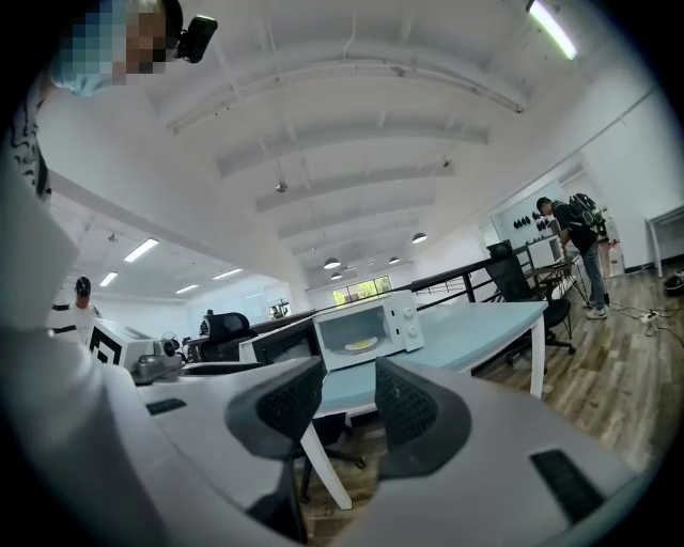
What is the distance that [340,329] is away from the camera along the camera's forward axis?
88.4 cm

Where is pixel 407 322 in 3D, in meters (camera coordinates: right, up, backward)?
(0.252, -0.182, -0.607)

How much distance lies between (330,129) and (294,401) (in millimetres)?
3211

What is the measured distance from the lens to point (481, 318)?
0.664m

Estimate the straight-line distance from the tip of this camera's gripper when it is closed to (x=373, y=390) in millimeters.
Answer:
437

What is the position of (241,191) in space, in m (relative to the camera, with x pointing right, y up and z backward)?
(-2.091, 1.717, -2.707)

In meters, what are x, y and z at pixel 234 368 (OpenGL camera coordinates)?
(-0.134, -0.112, -0.158)

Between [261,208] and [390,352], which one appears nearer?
[390,352]

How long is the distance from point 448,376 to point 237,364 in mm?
218

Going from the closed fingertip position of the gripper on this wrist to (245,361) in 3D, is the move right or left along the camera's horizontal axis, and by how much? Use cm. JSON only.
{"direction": "left", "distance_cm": 19.7}

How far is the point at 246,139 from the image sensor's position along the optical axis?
1771mm

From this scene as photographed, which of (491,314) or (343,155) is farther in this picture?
(343,155)

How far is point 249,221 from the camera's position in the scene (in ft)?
10.993

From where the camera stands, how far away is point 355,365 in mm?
627

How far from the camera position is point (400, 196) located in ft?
14.165

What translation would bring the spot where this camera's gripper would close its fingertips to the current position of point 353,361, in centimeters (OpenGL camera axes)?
(4.3, -30.0, -51.5)

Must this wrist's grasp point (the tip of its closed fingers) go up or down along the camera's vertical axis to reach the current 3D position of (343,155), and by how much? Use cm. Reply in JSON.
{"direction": "up", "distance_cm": 242.6}

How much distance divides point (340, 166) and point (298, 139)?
108.1cm

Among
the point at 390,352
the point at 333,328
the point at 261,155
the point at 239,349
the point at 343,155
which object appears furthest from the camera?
the point at 343,155

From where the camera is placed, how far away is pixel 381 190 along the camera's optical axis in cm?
396.0

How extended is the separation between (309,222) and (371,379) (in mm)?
4561

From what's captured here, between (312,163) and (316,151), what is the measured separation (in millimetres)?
303

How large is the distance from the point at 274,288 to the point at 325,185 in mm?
3810

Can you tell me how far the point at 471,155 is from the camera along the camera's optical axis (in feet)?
9.558

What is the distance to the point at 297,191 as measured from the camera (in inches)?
130.42

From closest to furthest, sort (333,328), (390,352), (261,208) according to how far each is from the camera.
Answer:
(390,352) → (333,328) → (261,208)

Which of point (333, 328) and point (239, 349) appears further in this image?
point (333, 328)
